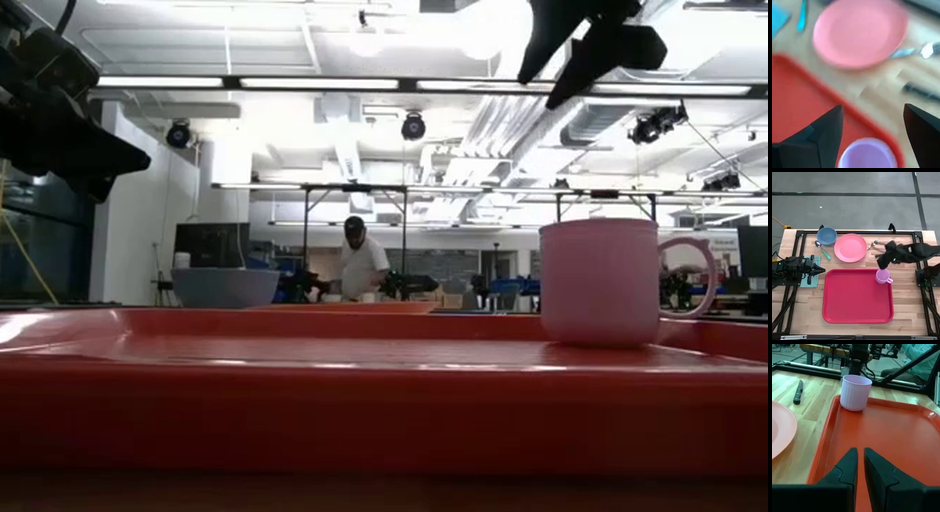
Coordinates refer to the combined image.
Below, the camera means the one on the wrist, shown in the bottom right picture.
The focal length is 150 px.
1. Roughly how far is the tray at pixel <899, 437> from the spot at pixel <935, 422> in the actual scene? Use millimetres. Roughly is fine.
Roughly 174 millimeters
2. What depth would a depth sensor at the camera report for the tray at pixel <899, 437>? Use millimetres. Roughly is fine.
Roughly 399 millimeters
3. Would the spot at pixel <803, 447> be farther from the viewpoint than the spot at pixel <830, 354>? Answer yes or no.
No
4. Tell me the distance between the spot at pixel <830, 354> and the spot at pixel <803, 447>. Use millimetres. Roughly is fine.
Roughly 1574 millimeters
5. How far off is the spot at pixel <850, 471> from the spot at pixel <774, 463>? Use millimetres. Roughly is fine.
Roughly 244 millimeters
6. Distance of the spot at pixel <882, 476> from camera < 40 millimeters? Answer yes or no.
No
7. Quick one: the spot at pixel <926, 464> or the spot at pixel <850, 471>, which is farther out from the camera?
The spot at pixel <926, 464>
